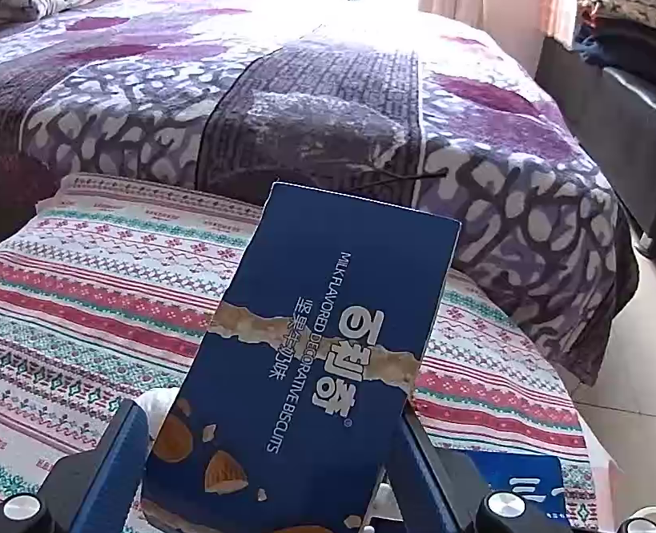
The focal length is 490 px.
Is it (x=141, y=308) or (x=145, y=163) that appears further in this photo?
(x=145, y=163)

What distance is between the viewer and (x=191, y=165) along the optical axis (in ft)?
1.876

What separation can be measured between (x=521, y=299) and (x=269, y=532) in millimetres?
519

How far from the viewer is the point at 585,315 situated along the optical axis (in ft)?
1.809

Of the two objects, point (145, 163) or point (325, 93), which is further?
point (325, 93)

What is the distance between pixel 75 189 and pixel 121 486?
21.71 inches

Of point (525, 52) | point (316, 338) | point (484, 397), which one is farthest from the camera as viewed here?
point (525, 52)

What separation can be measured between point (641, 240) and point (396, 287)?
54.57 inches

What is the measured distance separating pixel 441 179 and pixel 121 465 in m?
0.512

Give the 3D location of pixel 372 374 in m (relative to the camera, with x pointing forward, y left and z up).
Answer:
(0.111, -0.011, -0.025)

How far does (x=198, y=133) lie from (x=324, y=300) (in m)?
0.500

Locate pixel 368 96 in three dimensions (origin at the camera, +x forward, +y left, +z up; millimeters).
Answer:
(657, -59, 235)

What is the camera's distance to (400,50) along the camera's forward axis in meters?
0.978

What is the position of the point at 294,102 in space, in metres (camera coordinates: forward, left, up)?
(0.603, 0.039, 0.207)

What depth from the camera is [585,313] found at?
1.803 feet

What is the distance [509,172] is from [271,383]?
50.8 cm

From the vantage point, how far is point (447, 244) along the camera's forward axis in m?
0.121

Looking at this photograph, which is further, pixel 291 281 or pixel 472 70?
pixel 472 70

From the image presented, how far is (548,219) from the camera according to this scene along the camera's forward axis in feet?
1.760

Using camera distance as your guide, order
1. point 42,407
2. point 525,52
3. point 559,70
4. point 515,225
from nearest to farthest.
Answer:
point 42,407 < point 515,225 < point 559,70 < point 525,52

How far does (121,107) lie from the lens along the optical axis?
0.586m

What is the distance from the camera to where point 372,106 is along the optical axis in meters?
0.626

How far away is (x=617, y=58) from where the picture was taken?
141.9 cm
